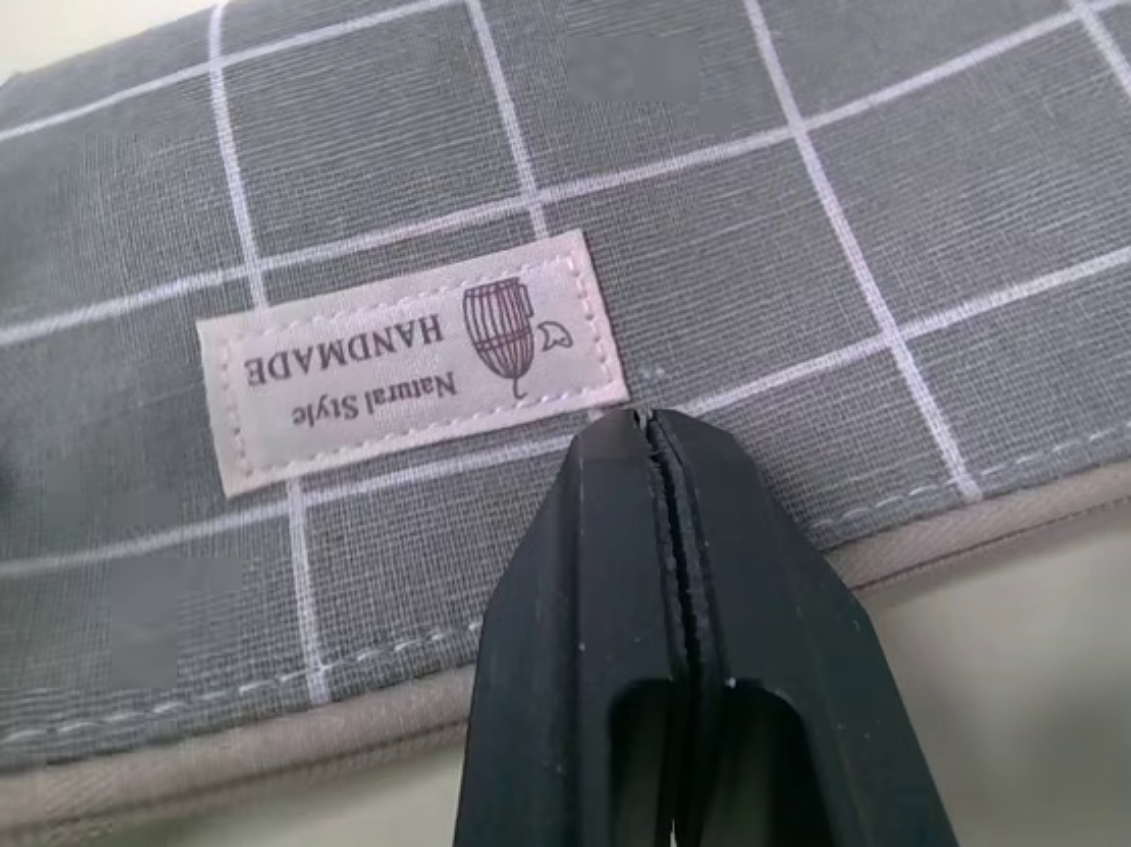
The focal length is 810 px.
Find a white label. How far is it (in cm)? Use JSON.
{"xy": [406, 359], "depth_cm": 10.4}
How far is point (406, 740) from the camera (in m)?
0.088
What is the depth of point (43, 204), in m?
0.118
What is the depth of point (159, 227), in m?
0.115
